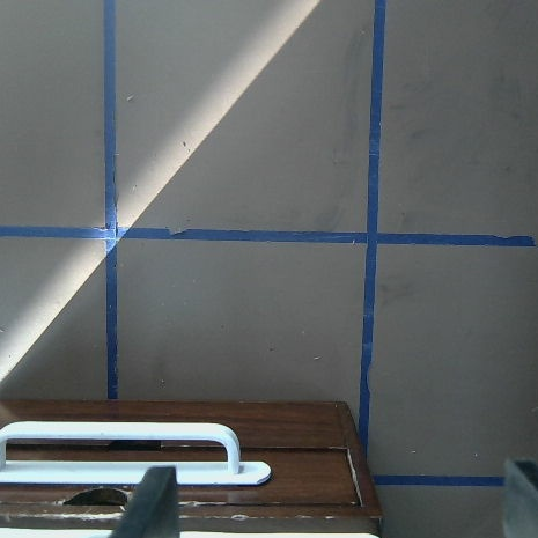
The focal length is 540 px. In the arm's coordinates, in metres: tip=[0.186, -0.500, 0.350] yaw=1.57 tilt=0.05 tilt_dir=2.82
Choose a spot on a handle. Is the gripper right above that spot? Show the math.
Handle: pixel (19, 430)
Where the gripper would land: (307, 321)
Error right in the image ~ -0.192 m
Error up in the image ~ -0.046 m
Image right, in the arm's axes = (cos(yaw), sin(yaw)) = (cos(1.57), sin(1.57)) = (0.001, 1.000)
Image up, in the arm's axes = (-sin(yaw), cos(yaw)) = (-1.000, 0.001)
Move = error right * image right + error up * image up = -0.192 * (0.001, 1.000) + (-0.046) * (-1.000, 0.001) = (0.046, -0.192) m
Goal = tip + move = (0.186, -0.500) + (0.046, -0.192) = (0.232, -0.692) m
Length of the move = sqrt(0.046**2 + (-0.192)**2) = 0.197 m
Lined up (within 0.02 m)? 0.197 >= 0.02, so no
